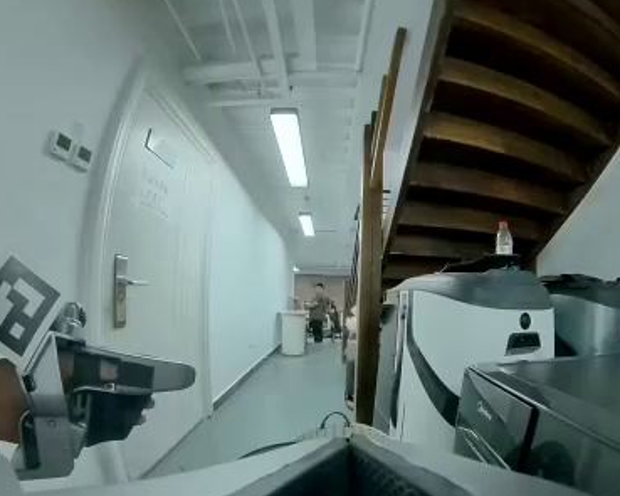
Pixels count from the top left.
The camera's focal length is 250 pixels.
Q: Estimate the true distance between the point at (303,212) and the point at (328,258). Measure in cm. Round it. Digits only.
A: 82
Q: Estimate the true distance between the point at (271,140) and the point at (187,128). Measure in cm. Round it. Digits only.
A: 111
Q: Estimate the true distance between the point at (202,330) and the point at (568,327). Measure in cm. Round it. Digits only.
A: 232
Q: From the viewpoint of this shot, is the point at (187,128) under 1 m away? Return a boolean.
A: false
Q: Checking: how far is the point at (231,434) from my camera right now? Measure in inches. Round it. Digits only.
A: 57
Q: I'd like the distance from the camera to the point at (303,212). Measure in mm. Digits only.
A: 4003
